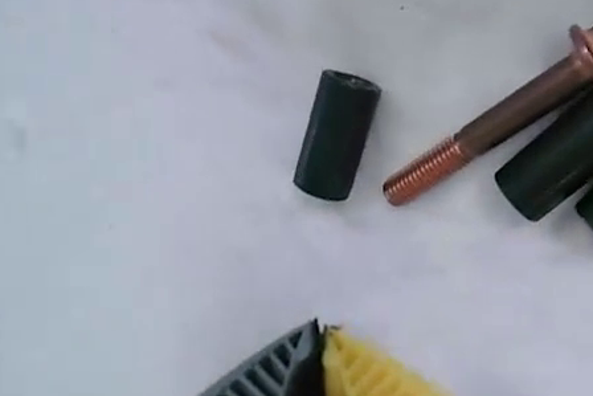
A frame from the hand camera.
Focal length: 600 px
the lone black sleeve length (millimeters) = 37
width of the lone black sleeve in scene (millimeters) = 18
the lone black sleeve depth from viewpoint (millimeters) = 173
